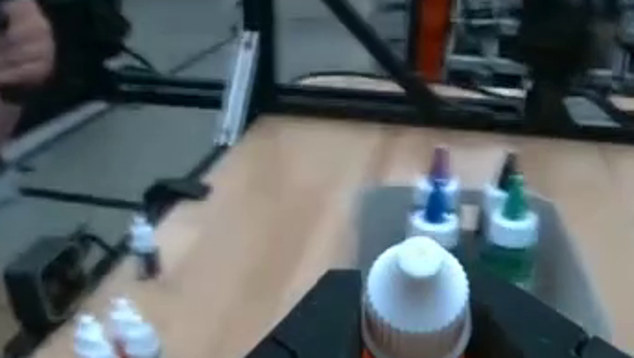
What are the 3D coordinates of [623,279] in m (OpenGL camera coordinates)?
(0.239, -0.078, -0.451)

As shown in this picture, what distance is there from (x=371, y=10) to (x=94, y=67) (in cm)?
202.6

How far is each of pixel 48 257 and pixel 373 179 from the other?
0.319 metres

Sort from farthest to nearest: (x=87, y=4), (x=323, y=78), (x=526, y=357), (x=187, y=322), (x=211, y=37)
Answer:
(x=211, y=37), (x=323, y=78), (x=87, y=4), (x=187, y=322), (x=526, y=357)

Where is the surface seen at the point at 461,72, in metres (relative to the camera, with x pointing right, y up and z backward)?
(0.554, 0.404, -2.252)

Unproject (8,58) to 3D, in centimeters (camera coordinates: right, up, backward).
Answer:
(-31.9, 12.5, -63.4)

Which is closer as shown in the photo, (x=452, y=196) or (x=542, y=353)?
(x=542, y=353)

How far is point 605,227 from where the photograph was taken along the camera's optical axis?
20.38 inches

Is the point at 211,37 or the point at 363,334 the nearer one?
the point at 363,334

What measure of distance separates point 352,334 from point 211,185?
1.737ft

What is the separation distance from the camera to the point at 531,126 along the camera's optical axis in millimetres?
707

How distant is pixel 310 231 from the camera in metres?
0.524

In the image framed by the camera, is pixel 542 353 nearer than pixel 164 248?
Yes

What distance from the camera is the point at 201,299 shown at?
439mm

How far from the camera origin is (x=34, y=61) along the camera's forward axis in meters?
0.650

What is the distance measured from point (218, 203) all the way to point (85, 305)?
16.5 centimetres

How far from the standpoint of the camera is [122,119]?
2924 millimetres

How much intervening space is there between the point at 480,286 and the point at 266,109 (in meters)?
0.699

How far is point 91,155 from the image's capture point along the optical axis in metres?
2.547

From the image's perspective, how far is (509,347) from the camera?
0.073 meters

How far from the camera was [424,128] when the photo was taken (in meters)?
0.734

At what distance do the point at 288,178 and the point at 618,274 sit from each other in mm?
321

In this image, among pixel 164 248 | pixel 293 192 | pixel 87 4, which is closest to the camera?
pixel 164 248
